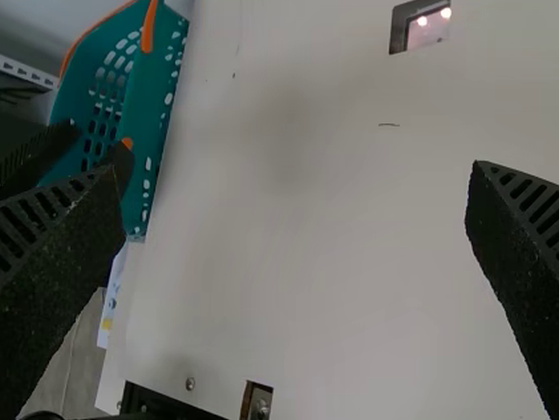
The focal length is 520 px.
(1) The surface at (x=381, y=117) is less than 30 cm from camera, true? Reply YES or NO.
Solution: NO
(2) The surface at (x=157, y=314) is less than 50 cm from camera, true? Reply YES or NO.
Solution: NO
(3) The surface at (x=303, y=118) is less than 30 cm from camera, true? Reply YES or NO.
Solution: NO
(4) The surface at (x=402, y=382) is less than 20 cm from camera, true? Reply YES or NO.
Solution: NO
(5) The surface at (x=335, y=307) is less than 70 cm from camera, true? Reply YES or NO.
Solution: YES
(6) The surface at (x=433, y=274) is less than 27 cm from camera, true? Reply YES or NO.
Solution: NO
